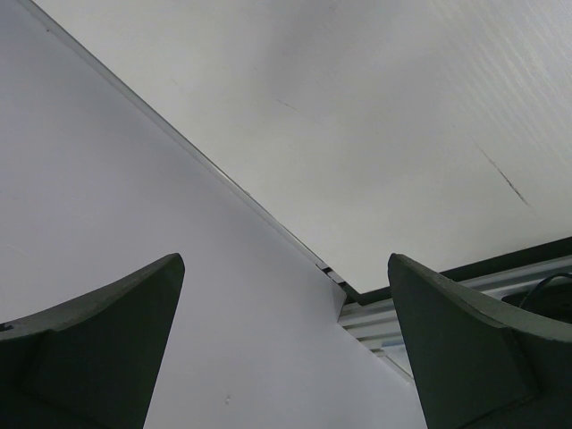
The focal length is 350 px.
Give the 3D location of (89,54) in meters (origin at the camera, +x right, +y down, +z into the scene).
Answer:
(-0.189, -0.158, 0.330)

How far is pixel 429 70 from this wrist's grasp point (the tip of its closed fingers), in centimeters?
16.0

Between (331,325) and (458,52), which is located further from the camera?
(331,325)

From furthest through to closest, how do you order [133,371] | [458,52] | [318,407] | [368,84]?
[318,407] → [368,84] → [458,52] → [133,371]

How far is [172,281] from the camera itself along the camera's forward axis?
13.7cm

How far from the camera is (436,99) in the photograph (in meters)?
0.230

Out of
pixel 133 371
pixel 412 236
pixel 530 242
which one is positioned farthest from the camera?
pixel 412 236

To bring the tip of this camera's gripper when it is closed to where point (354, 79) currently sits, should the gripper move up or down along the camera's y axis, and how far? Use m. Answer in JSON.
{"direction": "up", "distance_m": 0.115}

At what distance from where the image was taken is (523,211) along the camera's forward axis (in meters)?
0.261

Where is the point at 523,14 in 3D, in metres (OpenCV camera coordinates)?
(0.124, -0.108, 0.182)

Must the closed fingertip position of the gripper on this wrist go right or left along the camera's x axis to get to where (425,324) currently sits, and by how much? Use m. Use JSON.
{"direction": "right", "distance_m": 0.045}

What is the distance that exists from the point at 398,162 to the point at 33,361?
0.852ft

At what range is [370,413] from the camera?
47.0 centimetres

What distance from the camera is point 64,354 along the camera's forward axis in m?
0.072

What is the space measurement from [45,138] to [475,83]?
0.373 meters

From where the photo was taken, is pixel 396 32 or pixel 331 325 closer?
pixel 396 32

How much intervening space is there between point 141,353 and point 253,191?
267mm

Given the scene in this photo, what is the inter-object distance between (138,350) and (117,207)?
0.288 metres

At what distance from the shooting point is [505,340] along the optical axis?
69 millimetres

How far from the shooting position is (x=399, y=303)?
135mm

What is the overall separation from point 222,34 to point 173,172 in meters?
0.192

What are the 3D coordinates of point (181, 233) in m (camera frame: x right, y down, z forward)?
(-0.119, 0.015, 0.392)

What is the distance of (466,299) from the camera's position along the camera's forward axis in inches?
3.61

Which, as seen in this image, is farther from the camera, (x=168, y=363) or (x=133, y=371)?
(x=168, y=363)

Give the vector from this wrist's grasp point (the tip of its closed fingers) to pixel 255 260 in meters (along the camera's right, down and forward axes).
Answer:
(-0.040, 0.033, 0.290)

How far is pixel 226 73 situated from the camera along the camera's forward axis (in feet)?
0.917

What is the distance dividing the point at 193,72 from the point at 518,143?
0.821ft
